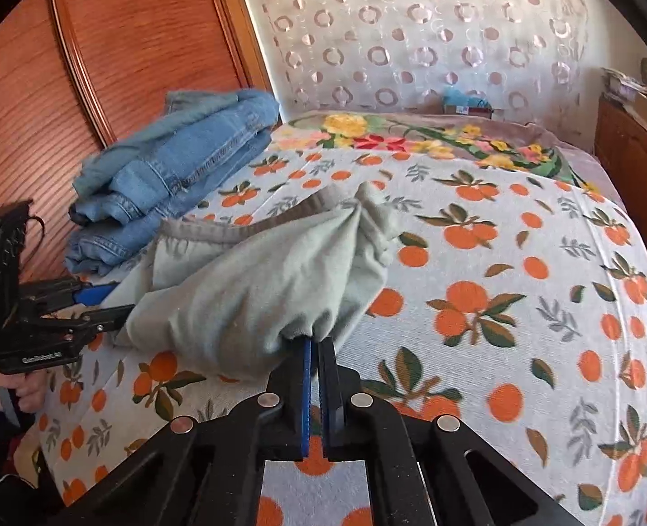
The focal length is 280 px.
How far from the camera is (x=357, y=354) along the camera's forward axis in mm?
148

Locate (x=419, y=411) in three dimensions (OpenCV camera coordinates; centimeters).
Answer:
(4.8, 7.2, 11.9)

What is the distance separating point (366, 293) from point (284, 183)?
195 mm

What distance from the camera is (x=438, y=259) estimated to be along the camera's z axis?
0.18 meters

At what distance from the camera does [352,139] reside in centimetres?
100.4

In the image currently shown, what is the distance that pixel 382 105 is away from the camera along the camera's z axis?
1753 mm

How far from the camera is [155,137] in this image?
0.25m

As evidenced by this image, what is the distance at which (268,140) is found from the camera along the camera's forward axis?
37.6 cm

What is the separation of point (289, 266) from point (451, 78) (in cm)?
194.8

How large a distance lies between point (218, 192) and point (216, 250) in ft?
0.53

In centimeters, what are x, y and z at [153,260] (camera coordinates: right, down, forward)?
(-14.3, -0.4, 20.6)

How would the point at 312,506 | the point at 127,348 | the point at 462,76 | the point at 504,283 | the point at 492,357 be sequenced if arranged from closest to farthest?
the point at 312,506
the point at 492,357
the point at 504,283
the point at 127,348
the point at 462,76

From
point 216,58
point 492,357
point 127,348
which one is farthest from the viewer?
point 216,58

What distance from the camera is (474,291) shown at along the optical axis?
159 millimetres

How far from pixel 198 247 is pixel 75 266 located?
24.2 centimetres

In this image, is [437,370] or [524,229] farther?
[524,229]

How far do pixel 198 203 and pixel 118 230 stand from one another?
10.6 cm

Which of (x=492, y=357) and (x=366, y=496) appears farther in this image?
(x=492, y=357)

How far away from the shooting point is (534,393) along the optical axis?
0.344ft

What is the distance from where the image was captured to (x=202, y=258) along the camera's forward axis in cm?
19.9

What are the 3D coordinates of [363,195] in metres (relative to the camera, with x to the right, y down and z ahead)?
(0.026, -0.044, 0.179)

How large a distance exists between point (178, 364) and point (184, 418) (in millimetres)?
119

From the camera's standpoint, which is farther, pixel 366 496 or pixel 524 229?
pixel 524 229
